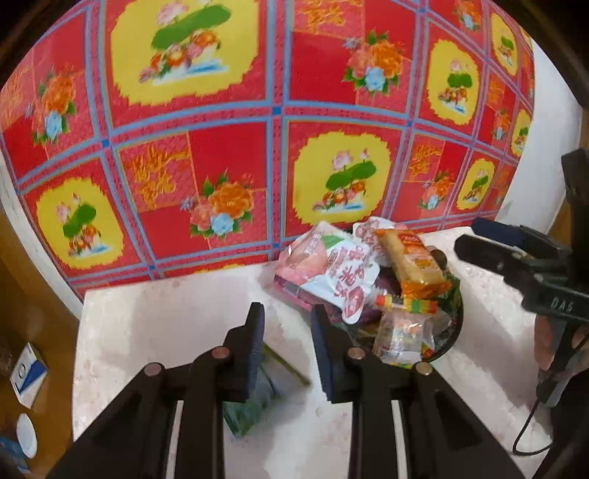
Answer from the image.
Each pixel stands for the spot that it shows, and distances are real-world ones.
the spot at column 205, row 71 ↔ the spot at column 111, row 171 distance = 11.5 centimetres.
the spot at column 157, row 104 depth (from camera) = 12.4 centimetres.
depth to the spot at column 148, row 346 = 16.0 centimetres.
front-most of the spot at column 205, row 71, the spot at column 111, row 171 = The spot at column 205, row 71.
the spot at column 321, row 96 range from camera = 15.6 centimetres.
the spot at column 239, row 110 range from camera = 15.0 centimetres.
